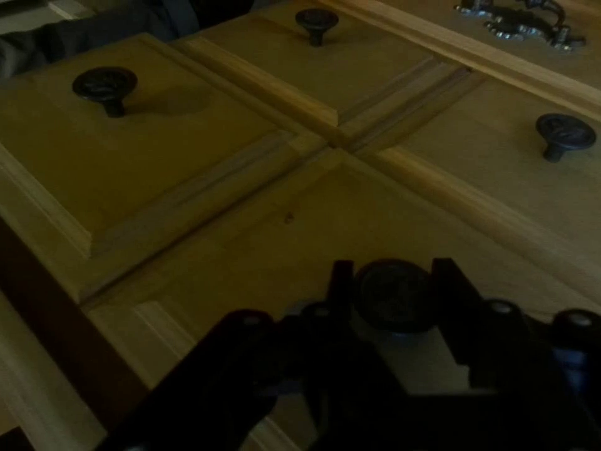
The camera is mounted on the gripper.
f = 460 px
Measured from the camera, the round dark knob near <392, 299> is 14.7 cm away.
Of point <61, 210> and point <47, 131>, the one sitting further away is point <47, 131>.
In terms of distance to the camera, between point <284, 170> and point <288, 422> the larger belongs to point <284, 170>.
Between point <441, 60> and point <563, 121>, the one that lies farther from the camera is point <441, 60>.
Between the round dark knob near <392, 299> and point <284, 170>, the distance is 10.1 cm.
From the viewpoint of this photo, point <367, 329> is 14.9 cm away.
The actual distance between point <47, 131> and point <563, 121> is close to 26.9 cm.
